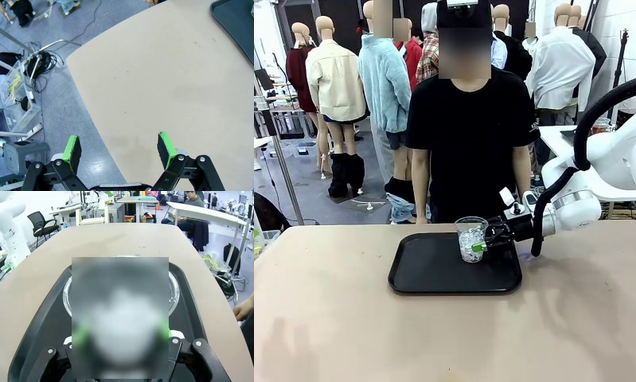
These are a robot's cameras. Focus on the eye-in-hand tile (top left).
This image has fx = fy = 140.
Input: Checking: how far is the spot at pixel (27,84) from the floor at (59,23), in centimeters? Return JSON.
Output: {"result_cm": 91.8}
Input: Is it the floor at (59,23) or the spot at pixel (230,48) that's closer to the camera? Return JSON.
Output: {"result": "spot at pixel (230,48)"}
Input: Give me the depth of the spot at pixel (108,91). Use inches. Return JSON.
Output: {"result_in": 13.6}
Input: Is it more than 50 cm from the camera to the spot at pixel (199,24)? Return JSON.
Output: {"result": false}
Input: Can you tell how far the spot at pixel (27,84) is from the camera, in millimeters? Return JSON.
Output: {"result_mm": 1455}
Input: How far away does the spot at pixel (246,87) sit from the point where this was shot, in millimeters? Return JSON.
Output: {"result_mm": 269}
